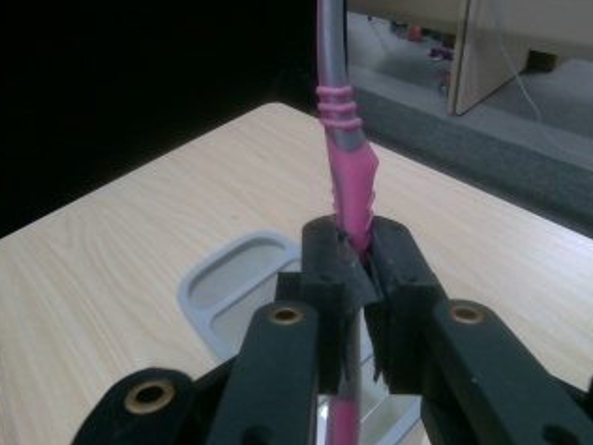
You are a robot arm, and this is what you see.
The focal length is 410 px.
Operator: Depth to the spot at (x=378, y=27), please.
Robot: About 2507 mm
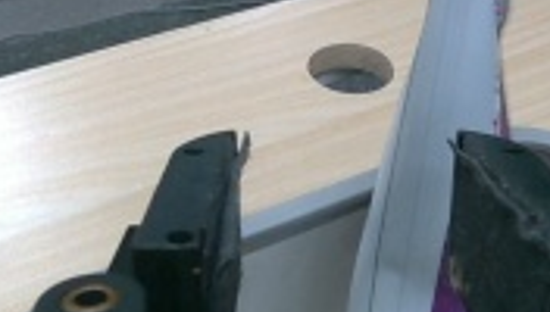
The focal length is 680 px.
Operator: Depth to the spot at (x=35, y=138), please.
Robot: About 343 mm
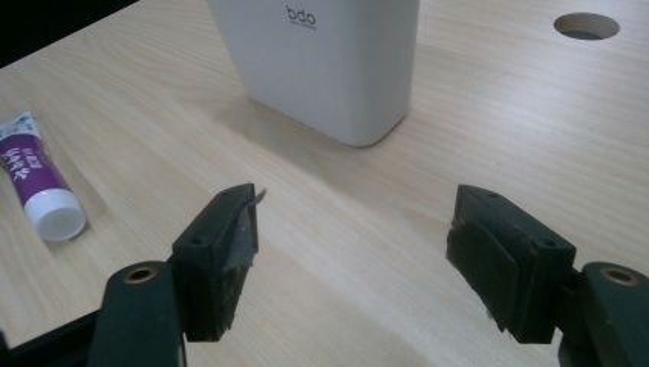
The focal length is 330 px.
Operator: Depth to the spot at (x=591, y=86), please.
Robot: About 252 mm
